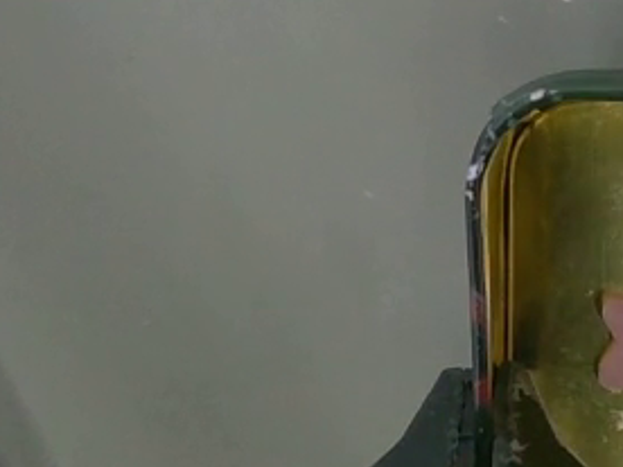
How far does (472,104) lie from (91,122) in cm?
11.2

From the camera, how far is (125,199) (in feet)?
0.837

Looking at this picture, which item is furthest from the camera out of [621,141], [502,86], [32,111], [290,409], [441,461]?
[32,111]

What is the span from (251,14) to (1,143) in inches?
3.78

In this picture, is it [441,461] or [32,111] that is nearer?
[441,461]

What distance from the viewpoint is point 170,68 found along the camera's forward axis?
0.238 metres

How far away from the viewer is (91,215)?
26.3cm

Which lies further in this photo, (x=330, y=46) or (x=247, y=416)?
(x=247, y=416)

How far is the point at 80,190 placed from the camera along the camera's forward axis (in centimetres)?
26.4

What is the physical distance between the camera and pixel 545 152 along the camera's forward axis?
0.447 ft

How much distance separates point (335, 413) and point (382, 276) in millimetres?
42

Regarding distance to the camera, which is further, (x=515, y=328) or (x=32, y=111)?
(x=32, y=111)

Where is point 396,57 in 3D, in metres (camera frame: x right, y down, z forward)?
(0.020, -0.040, 0.203)

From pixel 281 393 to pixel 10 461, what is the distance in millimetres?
114

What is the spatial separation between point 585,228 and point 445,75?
70 millimetres

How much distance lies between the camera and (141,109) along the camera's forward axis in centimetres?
24.6

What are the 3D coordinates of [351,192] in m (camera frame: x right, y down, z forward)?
(0.010, -0.010, 0.216)

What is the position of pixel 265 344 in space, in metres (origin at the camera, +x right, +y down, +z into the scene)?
(-0.012, 0.029, 0.240)

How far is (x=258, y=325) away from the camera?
24.0 cm

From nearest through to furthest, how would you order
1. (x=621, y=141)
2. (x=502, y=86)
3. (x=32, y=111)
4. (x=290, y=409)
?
(x=621, y=141) → (x=502, y=86) → (x=290, y=409) → (x=32, y=111)

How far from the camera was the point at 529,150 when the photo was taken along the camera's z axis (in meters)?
0.137

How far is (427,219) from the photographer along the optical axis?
207 millimetres

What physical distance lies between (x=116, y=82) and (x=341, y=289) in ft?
0.273
